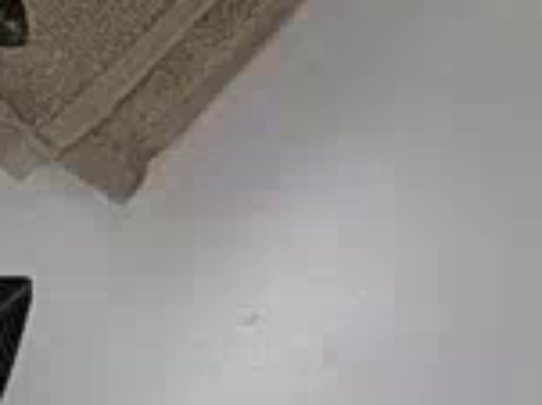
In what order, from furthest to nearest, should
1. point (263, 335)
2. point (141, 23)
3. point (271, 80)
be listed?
1. point (263, 335)
2. point (271, 80)
3. point (141, 23)

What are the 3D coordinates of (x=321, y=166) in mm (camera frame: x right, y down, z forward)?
(18, -13, 275)

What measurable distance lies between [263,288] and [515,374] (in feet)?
0.409

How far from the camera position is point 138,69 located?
23.2cm

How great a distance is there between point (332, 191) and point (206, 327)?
2.67 inches

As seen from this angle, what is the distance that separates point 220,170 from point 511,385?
0.546ft

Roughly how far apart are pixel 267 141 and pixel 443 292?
99mm

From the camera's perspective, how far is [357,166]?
278mm

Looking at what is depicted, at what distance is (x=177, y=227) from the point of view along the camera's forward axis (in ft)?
0.887

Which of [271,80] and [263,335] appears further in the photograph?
[263,335]

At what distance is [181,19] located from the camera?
0.230 meters

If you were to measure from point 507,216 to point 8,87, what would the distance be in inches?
7.44

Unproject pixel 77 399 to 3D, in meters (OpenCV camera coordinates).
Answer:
(-0.069, 0.071, 0.287)

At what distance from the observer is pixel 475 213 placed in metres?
0.298

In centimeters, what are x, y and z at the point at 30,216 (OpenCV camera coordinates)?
(-7.8, 0.4, 25.6)

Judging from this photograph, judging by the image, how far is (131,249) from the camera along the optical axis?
269mm

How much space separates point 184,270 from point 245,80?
0.071m

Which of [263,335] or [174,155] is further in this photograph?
[263,335]

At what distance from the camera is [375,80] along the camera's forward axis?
267 millimetres

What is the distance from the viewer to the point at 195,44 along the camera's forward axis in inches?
9.28

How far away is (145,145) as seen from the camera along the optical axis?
244mm

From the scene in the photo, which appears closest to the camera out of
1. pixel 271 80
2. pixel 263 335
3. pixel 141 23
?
pixel 141 23

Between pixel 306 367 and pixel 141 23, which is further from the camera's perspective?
pixel 306 367
